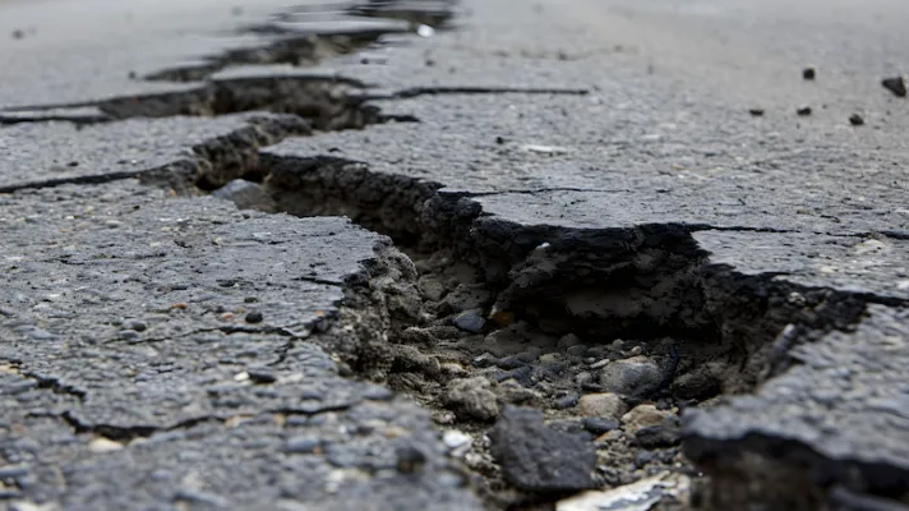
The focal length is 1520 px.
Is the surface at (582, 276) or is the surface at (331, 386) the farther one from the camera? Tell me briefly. My answer is the surface at (582, 276).
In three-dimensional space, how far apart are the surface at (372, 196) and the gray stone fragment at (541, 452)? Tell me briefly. About 38.7 centimetres apart.
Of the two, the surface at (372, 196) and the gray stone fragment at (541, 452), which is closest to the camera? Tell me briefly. The gray stone fragment at (541, 452).
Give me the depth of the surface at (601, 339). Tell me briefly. Maybe 114.5 centimetres.
